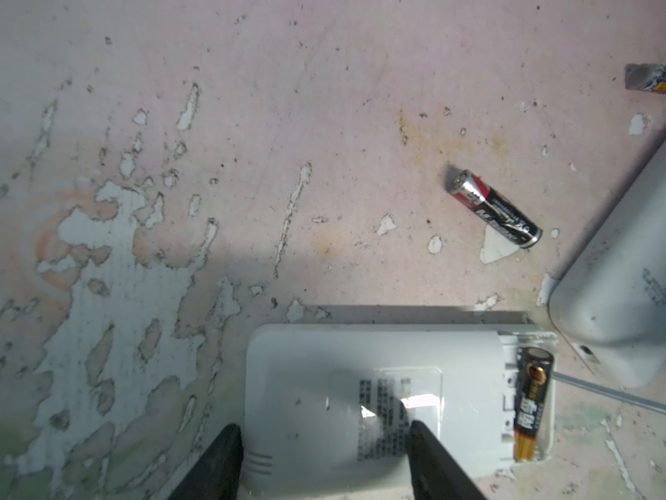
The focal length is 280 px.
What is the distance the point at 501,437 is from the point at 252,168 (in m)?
0.136

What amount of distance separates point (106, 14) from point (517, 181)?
0.557ft

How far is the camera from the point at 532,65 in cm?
14.0

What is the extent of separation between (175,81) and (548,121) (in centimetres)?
16.1

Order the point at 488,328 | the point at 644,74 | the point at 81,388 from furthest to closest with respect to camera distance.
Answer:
the point at 644,74
the point at 488,328
the point at 81,388

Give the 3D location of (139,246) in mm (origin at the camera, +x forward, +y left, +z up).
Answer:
(94, 67, 1)

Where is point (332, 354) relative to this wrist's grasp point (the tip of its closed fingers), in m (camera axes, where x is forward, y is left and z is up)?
(0.001, -0.004, 0.026)

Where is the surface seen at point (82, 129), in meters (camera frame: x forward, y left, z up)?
(0.092, 0.083, 0.037)

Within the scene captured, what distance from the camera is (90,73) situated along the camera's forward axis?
0.310 ft

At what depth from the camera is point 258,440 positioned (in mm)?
83

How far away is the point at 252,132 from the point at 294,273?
0.169ft

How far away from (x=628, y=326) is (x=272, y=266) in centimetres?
15.2

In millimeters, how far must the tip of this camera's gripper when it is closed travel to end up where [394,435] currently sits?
26

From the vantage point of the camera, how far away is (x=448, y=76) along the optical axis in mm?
128

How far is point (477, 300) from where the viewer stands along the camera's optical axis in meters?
0.124

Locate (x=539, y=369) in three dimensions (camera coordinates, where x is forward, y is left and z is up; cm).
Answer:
(11.0, -8.1, -4.4)

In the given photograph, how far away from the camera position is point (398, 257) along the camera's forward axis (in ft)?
0.383

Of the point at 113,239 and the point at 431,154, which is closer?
the point at 113,239

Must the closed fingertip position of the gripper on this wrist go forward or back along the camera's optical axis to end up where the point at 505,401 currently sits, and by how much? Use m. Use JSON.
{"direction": "forward", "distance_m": 0.018}

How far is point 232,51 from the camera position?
0.349ft

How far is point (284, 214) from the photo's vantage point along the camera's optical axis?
0.107 meters

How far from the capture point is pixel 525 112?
0.137 meters

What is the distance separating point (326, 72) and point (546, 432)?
16.8cm

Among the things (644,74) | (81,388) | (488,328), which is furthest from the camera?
(644,74)

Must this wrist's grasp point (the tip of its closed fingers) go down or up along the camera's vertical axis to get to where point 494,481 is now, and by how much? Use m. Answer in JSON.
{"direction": "down", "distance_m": 0.038}

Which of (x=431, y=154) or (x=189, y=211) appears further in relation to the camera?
(x=431, y=154)
